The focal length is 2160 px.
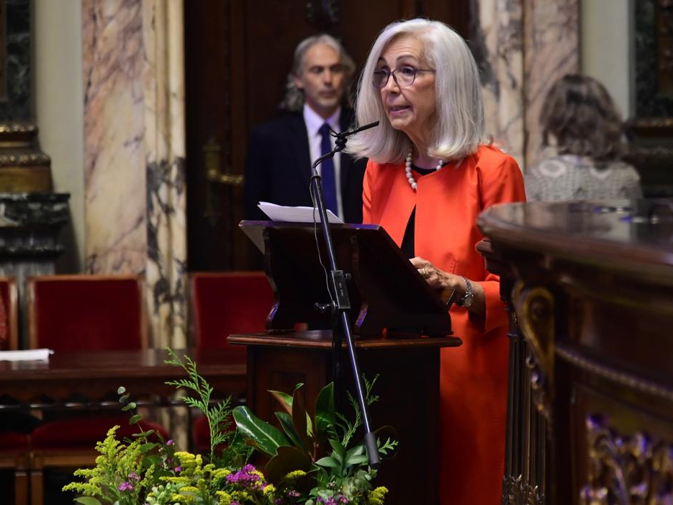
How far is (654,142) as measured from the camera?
1187 centimetres

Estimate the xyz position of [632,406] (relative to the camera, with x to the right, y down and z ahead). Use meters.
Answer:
(0.40, 0.21, 2.89)

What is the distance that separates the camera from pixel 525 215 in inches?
143

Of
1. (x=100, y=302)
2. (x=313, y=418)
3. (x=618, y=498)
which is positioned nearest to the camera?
(x=618, y=498)

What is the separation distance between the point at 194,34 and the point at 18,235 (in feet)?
6.02

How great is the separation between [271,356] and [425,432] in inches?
18.6

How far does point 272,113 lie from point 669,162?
7.51ft

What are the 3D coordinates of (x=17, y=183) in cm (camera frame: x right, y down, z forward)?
(-167, -36, 1136)

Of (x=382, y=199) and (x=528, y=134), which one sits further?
(x=528, y=134)

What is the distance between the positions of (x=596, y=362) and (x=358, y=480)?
5.41ft

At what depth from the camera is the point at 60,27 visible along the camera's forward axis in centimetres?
1177

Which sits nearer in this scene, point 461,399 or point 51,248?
point 461,399

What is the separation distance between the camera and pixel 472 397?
6236mm

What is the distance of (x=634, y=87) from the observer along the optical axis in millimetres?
11920

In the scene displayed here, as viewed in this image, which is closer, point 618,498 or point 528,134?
point 618,498

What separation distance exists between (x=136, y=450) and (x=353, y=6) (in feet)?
25.9

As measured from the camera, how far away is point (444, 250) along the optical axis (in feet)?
20.9

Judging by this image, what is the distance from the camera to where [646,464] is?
2.81 meters

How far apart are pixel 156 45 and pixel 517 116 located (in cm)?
201

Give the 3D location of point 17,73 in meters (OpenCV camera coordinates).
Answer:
(-1.69, -0.95, 11.49)

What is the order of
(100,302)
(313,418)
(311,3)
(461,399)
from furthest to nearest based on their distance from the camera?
1. (311,3)
2. (100,302)
3. (461,399)
4. (313,418)

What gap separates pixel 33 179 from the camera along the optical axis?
1141cm

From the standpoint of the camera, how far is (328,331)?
20.6ft
